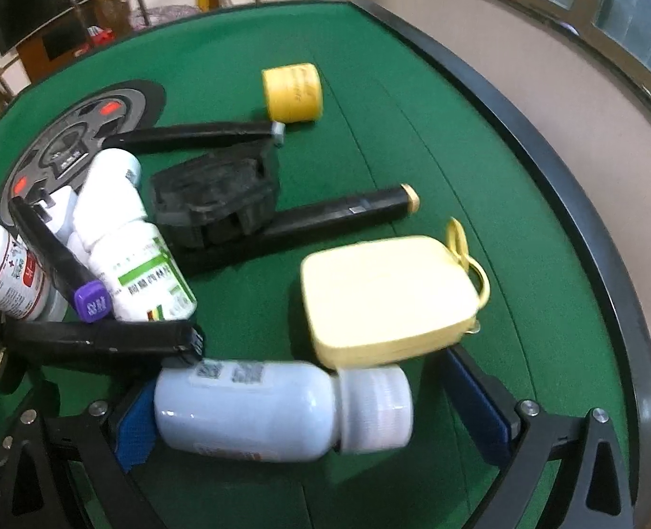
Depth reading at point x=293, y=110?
I'd say 162 millimetres.

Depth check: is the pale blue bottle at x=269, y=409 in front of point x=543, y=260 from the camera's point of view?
Yes

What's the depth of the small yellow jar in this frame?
About 154 millimetres.

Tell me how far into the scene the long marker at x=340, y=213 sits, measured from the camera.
Maybe 128 millimetres.

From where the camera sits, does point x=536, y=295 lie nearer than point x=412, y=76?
Yes

